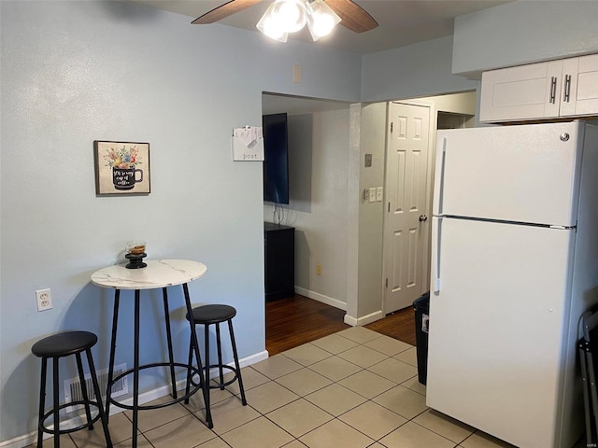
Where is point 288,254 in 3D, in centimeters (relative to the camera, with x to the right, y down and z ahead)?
(-12, 33, 484)

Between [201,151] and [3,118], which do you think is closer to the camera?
[3,118]

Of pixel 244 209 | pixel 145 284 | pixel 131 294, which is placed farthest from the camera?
pixel 244 209

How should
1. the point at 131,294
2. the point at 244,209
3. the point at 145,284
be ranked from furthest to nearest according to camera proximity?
the point at 244,209 → the point at 131,294 → the point at 145,284

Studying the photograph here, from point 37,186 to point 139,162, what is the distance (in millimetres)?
547

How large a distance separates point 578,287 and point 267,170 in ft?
11.4

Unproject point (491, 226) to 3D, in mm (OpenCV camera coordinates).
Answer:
(984, 12, 2262)

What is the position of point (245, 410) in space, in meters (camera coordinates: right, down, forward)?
(-0.33, 1.14, 2.70)

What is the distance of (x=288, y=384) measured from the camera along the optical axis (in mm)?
3025

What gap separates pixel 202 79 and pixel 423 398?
98.0 inches

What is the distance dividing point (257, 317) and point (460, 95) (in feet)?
10.7

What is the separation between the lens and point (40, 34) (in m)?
2.23

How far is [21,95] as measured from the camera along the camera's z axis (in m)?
2.21

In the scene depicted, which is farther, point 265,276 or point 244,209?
point 265,276

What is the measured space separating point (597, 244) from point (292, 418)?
1.91 m

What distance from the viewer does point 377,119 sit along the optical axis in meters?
3.97

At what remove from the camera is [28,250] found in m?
2.29

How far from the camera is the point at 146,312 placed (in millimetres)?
2746

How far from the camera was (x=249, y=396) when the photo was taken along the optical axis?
2861 mm

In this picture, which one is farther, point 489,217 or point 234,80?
point 234,80

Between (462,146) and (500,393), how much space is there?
4.28 ft

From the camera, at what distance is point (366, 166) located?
12.9 ft

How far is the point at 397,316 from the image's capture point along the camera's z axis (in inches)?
170
